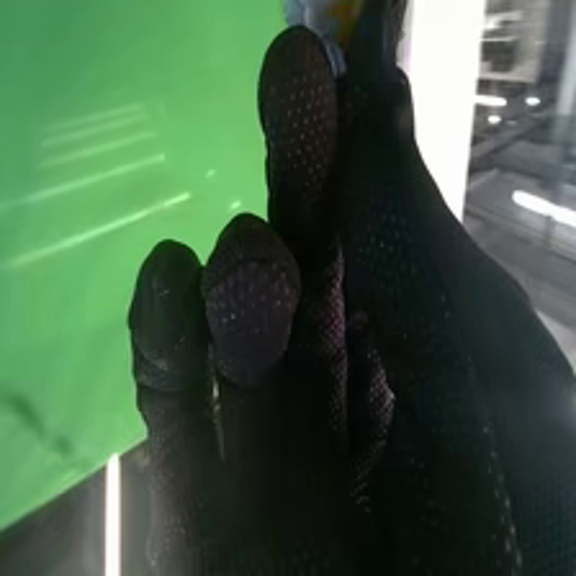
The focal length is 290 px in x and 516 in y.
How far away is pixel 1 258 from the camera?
0.904m
